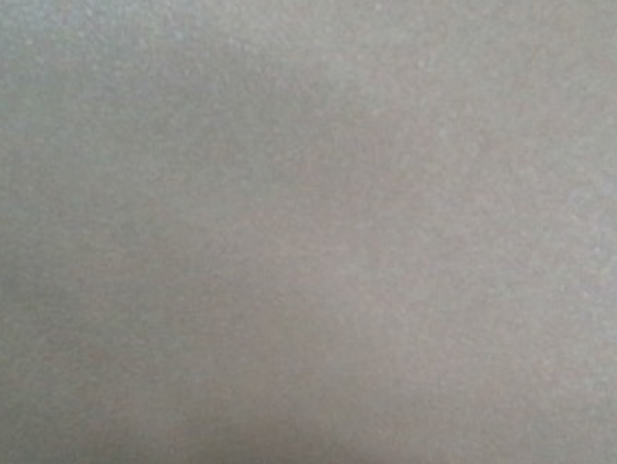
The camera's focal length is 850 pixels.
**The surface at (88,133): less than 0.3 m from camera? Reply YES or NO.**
YES

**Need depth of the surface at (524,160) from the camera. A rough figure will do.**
The surface at (524,160) appears at a camera distance of 0.14 m.

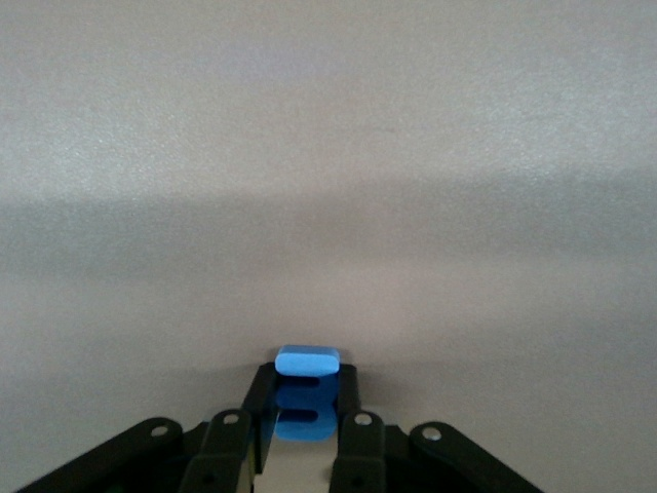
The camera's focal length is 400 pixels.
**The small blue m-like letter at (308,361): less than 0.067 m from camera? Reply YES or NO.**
NO

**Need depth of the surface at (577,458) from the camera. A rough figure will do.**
The surface at (577,458) appears at a camera distance of 0.16 m.

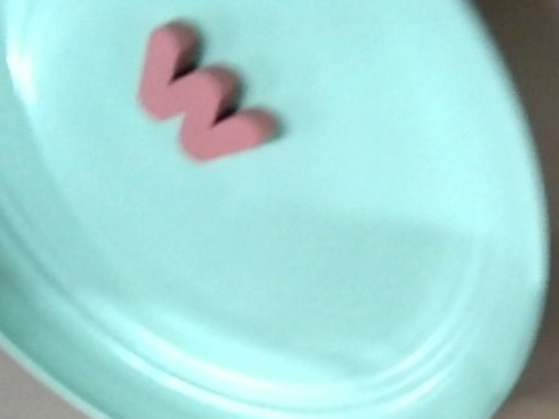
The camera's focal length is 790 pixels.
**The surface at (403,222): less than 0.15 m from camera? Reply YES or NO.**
NO

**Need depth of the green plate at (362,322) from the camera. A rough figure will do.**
The green plate at (362,322) appears at a camera distance of 0.22 m.

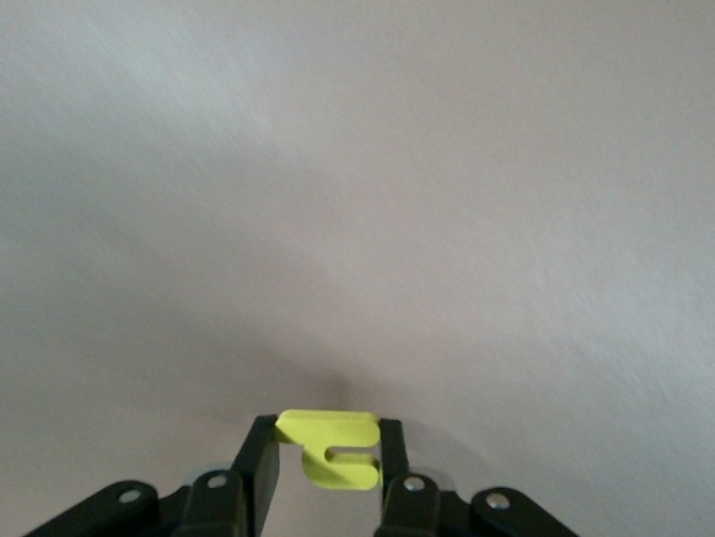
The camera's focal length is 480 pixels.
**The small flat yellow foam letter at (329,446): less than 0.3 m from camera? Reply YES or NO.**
YES

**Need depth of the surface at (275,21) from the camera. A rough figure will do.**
The surface at (275,21) appears at a camera distance of 0.17 m.

